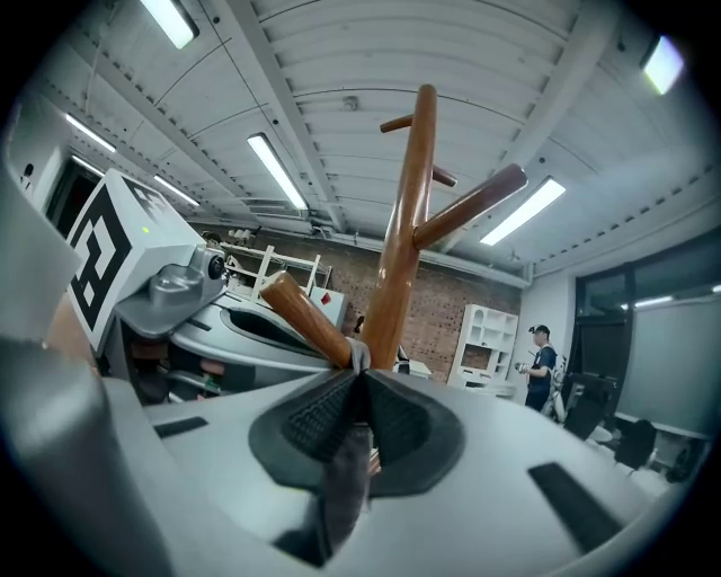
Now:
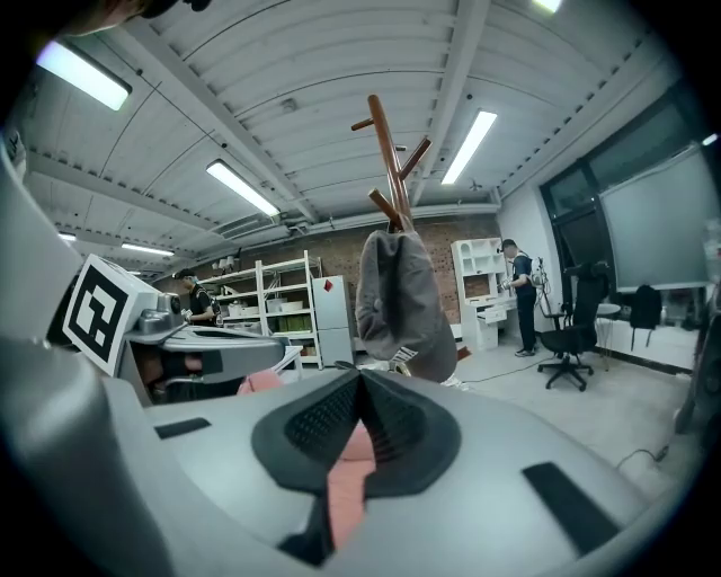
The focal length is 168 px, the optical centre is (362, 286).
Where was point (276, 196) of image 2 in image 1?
[310, 192]
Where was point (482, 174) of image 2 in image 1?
[525, 246]
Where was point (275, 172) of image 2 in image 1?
[315, 168]
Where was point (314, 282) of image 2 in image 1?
[315, 289]
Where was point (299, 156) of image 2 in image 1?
[345, 160]
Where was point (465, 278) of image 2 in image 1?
[468, 346]
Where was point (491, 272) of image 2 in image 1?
[496, 348]
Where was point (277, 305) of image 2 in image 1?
hidden
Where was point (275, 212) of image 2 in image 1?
[303, 206]
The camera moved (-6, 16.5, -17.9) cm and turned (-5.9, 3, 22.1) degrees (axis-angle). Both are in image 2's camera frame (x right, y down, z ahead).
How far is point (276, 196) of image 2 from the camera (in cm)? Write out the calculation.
Same point in image 1: (310, 192)
Lens distortion: too large to triangulate
Depth by eye ~ 220.4 cm
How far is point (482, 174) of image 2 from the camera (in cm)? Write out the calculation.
Same point in image 1: (525, 246)
Lens distortion: too large to triangulate
Depth by eye ~ 208.7 cm
